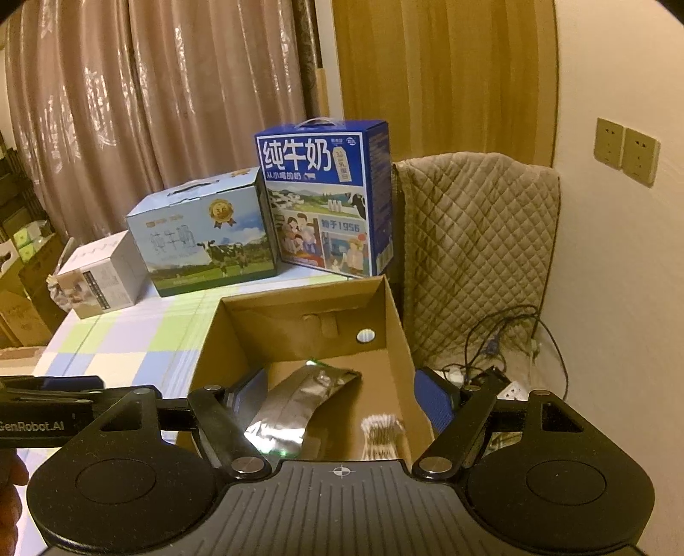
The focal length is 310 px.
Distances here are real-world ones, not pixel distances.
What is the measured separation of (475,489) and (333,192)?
19.76 inches

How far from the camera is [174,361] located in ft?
1.552

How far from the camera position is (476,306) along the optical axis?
0.727m

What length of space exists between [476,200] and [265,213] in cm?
41.9

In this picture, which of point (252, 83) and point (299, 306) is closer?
point (299, 306)

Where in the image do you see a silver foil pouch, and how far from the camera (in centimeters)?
[294, 406], 30.2 centimeters

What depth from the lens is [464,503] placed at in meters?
0.045

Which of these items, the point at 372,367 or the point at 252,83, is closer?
the point at 372,367

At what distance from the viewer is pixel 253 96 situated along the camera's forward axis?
112.9 centimetres

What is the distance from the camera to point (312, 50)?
1016 millimetres

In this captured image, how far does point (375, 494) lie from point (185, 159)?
5.225 feet

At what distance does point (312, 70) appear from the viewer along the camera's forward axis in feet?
3.520

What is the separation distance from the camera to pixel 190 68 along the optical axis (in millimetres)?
1008

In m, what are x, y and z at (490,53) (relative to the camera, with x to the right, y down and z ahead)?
(0.299, -0.483, 0.452)

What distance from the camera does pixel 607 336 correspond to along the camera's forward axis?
49.9 centimetres

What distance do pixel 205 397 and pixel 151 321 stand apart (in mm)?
584

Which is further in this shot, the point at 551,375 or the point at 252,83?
the point at 252,83

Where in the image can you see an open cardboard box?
(395, 324)

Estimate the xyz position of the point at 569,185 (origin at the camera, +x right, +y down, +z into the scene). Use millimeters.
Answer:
(518, -249, 562)

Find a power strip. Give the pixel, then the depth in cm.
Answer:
(514, 391), 60.8 cm
